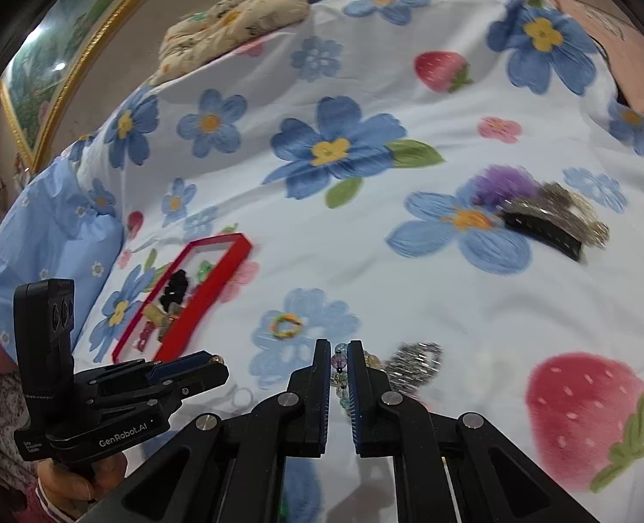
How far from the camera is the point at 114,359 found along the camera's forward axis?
36.2 centimetres

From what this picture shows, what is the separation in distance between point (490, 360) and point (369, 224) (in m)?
0.201

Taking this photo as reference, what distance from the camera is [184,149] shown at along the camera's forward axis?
55.8cm

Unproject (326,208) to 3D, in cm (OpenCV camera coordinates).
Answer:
(0.6, -7.4, 36.8)

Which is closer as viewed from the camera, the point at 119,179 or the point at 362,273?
the point at 362,273

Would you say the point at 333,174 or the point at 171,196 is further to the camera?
the point at 171,196

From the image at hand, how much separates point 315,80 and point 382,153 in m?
0.246

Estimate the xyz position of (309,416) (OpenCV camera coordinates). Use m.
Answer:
(-0.004, 0.045, 0.068)

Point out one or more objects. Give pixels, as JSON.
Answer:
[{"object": "beaded necklace", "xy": [339, 361]}]

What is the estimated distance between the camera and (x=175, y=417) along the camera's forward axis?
21.7 centimetres

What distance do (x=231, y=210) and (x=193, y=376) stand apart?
40.1 centimetres

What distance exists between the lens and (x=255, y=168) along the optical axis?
0.553 metres

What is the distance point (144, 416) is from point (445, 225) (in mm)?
289

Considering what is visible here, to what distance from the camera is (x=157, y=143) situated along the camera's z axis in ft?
1.806

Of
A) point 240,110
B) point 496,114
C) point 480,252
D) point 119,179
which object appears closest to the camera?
point 480,252

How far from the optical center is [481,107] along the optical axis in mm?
365

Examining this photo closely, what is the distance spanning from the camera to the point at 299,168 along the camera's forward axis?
49.3 cm

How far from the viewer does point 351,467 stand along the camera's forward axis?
0.134 metres
